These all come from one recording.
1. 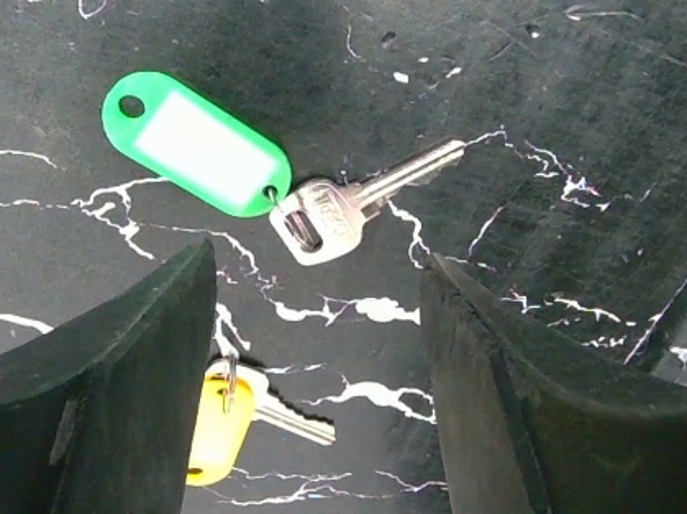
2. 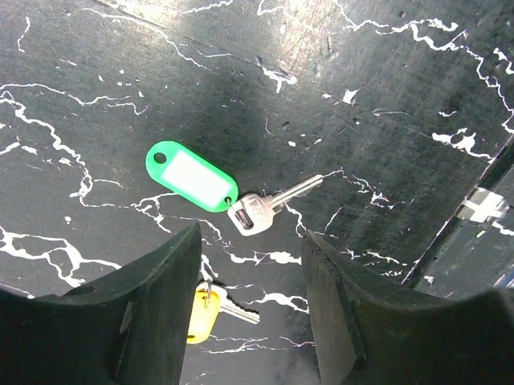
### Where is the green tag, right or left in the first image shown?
left

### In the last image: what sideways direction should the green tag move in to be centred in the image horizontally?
right

